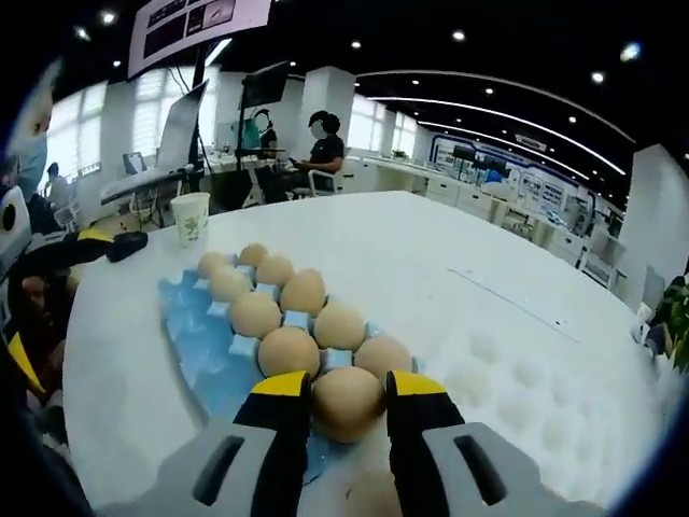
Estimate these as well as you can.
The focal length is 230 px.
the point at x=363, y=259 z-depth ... 14.2 in
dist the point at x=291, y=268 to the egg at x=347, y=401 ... 5.9 in
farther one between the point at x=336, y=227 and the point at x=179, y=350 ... the point at x=336, y=227
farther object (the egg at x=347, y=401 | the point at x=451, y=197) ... the point at x=451, y=197
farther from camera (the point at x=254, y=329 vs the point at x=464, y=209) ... the point at x=464, y=209
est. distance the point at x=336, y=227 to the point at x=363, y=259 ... 5.4 in
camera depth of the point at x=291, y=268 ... 8.4 in
